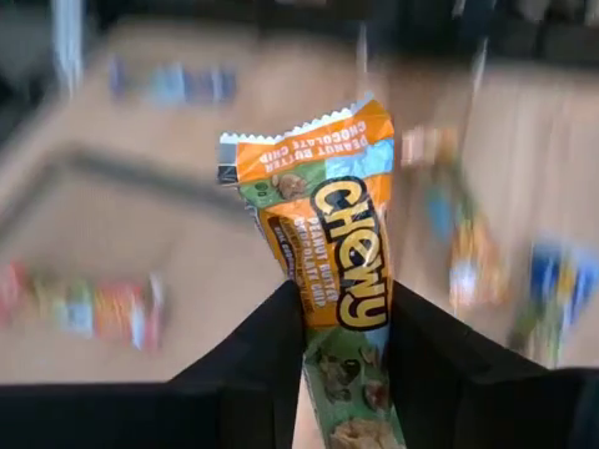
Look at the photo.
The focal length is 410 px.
### How far away from the viewer does pixel (578, 321) sit? Reply in plain English.
Measured from the camera, pixel (578, 321) is 9.7 inches away.

### How far away from the viewer does pixel (180, 287) sit? Reply in plain English.
Measured from the camera, pixel (180, 287) is 11.7 inches away.

### How far away from the viewer does pixel (417, 334) sit? Reply in plain English.
Measured from the camera, pixel (417, 334) is 2.9 inches away.

### How far away from the viewer does pixel (75, 115) sit? Reply in plain English.
Measured from the camera, pixel (75, 115) is 16.6 inches away.

